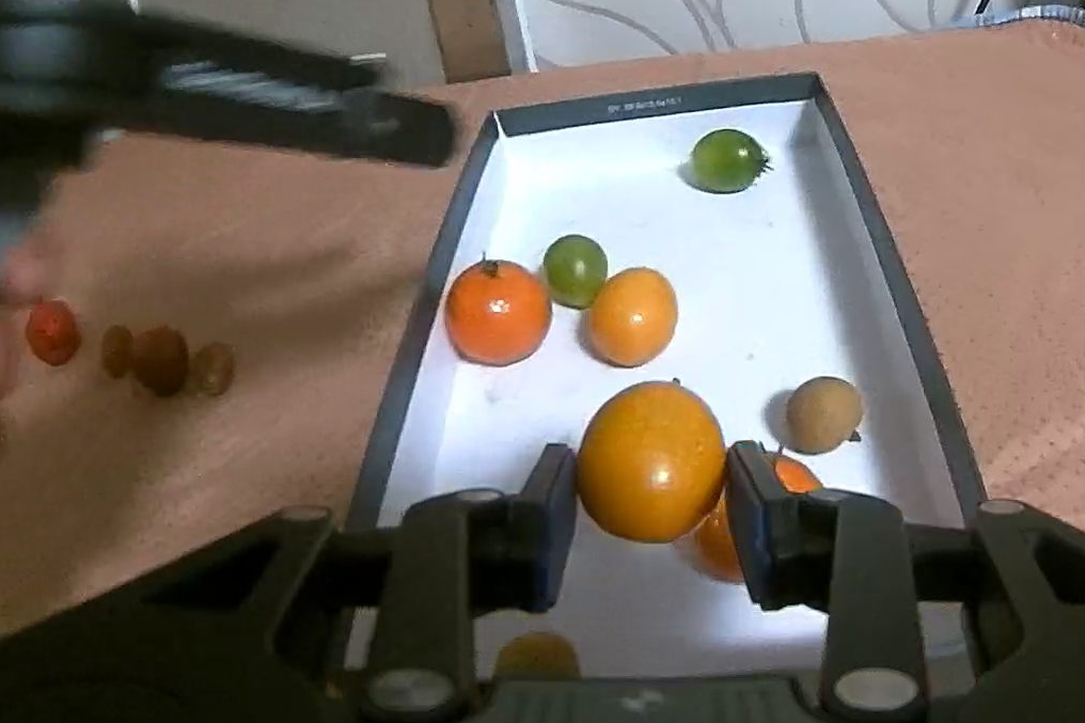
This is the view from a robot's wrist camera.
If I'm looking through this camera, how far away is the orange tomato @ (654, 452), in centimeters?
13.3
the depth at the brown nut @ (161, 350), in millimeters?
310
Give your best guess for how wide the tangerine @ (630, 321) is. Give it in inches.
1.2
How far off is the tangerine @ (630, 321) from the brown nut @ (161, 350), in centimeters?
21.6
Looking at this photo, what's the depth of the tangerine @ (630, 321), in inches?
11.1
